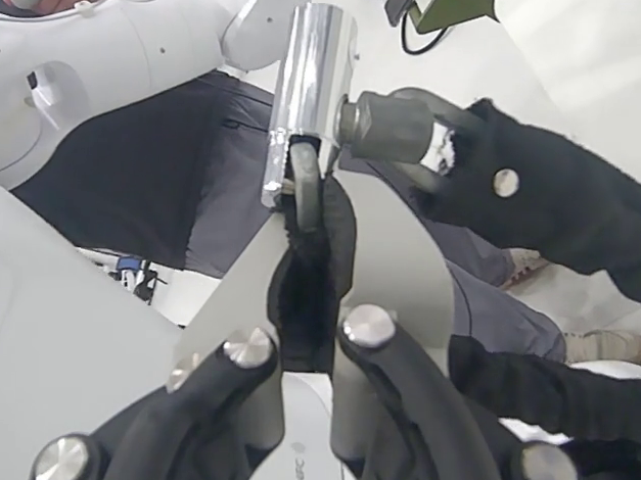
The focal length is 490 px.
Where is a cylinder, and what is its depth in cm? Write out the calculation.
Location: (316, 69)
Opposite edges: (274, 101), (339, 114)
Apparent size = √((339 - 274)² + (114 - 101)²) = 66 px
Actual size ≈ 1.7 cm
Depth = focal length × actual size / apparent size = 490 × 1.7 / 66 = 12.6 cm
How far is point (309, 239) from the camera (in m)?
0.107
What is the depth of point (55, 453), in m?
0.069
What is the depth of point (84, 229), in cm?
80.7
